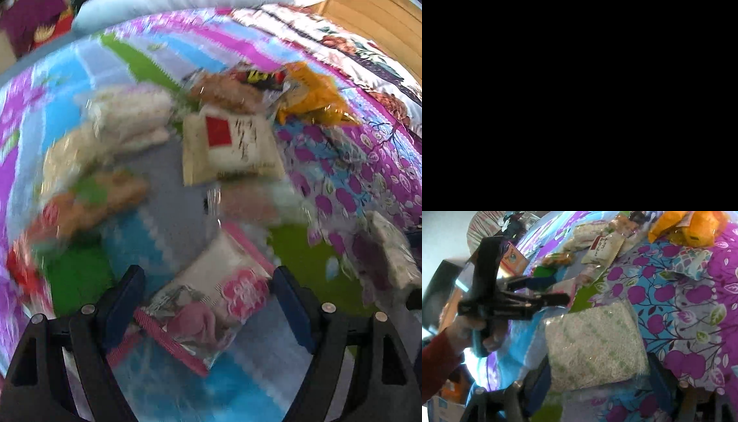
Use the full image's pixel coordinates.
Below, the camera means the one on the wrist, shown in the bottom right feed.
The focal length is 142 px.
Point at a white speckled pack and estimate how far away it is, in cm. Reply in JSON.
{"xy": [595, 349], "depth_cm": 10.1}
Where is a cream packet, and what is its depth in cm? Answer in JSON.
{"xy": [602, 249], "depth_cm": 20.1}
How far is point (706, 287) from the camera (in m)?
0.111
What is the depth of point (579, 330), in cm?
10.9
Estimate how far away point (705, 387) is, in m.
0.077
